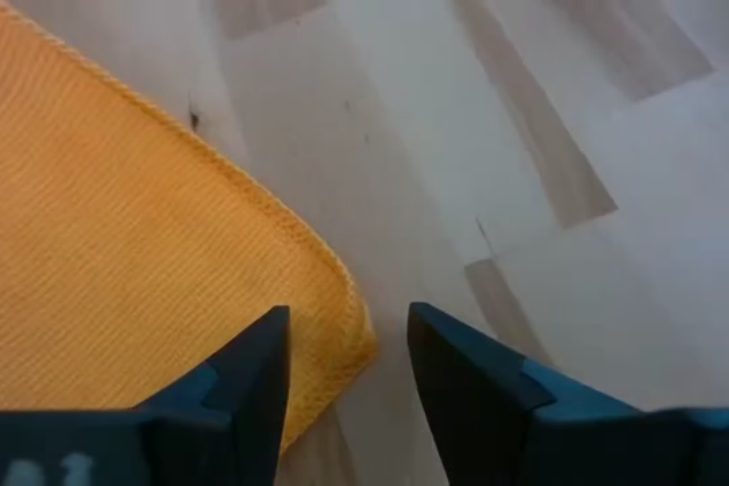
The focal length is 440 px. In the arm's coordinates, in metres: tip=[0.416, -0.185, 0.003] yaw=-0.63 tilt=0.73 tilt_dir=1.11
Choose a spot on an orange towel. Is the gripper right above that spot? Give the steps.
Orange towel: at (84, 250)
Going straight down, the gripper lands at: (347, 325)
Gap right in the picture ≈ -0.075 m
Gap up in the picture ≈ 0.022 m
Picture right, in the arm's axes = (cos(yaw), sin(yaw)) = (cos(-0.63), sin(-0.63)) = (0.808, -0.589)
Picture up, in the arm's axes = (-sin(yaw), cos(yaw)) = (0.589, 0.808)
Move = gap right · picture right + gap up · picture up = -0.075 · (0.808, -0.589) + 0.022 · (0.589, 0.808) = (-0.048, 0.062) m
Goal = tip + move = (0.416, -0.185) + (-0.048, 0.062) = (0.368, -0.123) m
Distance to move = √((-0.048)² + 0.062²) = 0.078 m
Lined up (within 0.02 m)? 0.078 ≥ 0.02, so no
